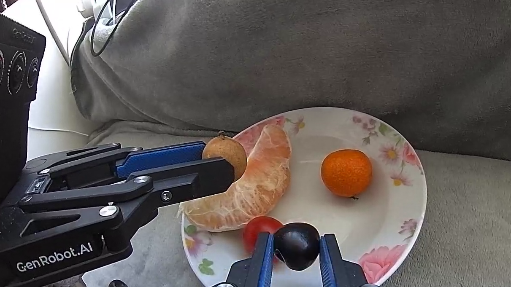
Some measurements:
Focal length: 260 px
### Which direction must the small orange at (346,168) be moved, horizontally, to be centred in the photograph?
left

### As seen in the frame, should the small orange at (346,168) be carried up or down to reach the floral white plate at (377,227)?
down

### Compared with 6 centimetres, is the small orange at (346,168) narrower?
Yes

### Would a person carrying the peeled citrus segment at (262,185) over to the small orange at (346,168) have to move it toward the right or the left side of the photo?
right

